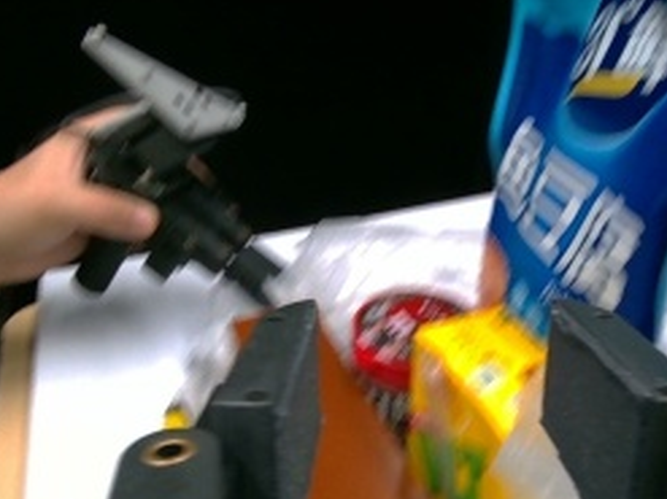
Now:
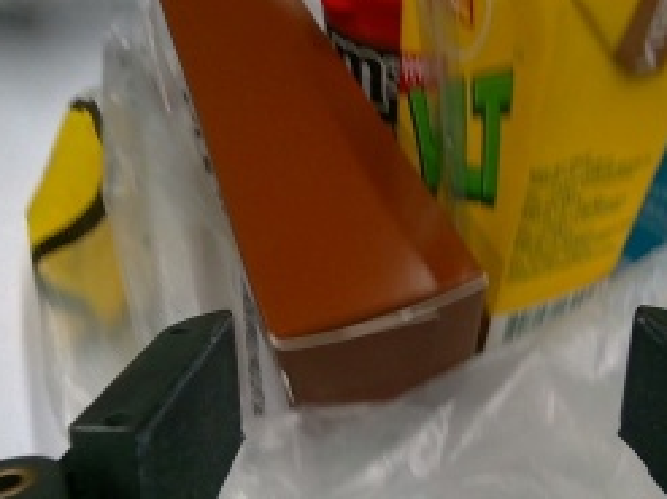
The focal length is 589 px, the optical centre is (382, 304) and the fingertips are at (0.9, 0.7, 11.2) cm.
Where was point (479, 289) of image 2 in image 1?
out of view
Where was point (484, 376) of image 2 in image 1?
out of view
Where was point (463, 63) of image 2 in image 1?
[454, 434]
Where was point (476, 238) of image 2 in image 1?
out of view
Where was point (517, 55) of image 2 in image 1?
[486, 446]
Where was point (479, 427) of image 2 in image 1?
out of view
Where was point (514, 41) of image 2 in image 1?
[484, 439]
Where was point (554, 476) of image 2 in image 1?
out of view
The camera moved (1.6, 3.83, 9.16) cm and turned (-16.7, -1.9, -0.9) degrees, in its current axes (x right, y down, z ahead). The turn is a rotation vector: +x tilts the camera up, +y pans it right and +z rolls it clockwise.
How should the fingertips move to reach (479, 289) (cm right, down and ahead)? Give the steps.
Match in image 1: out of view, so can't triangulate
Estimated depth ≈ 12.7 cm
Right of the camera = (x − centre x) × depth ÷ focal length = (479 − 382) × 12.7 ÷ 589 = 2.1 cm
Down from the camera = (y − centre y) × depth ÷ focal length = (289 − 304) × 12.7 ÷ 589 = -0.3 cm
From the fingertips = (right, down, depth) − fingertips = (2.1, -0.3, 12.7) − (0.9, 0.7, 11.2) = (1.2, -1.0, 1.5) cm
Is that point where the fingertips would close? no
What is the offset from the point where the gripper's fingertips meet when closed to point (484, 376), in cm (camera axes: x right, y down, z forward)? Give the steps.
Match in image 1: out of view, so can't triangulate
Estimated depth ≈ 16.4 cm
Right of the camera = (x − centre x) × depth ÷ focal length = (484 − 382) × 16.4 ÷ 589 = 2.8 cm
Down from the camera = (y − centre y) × depth ÷ focal length = (376 − 304) × 16.4 ÷ 589 = 2.0 cm
From the fingertips = (right, down, depth) − fingertips = (2.8, 2.0, 16.4) − (0.9, 0.7, 11.2) = (1.9, 1.3, 5.2) cm
Is that point where the fingertips would close? no
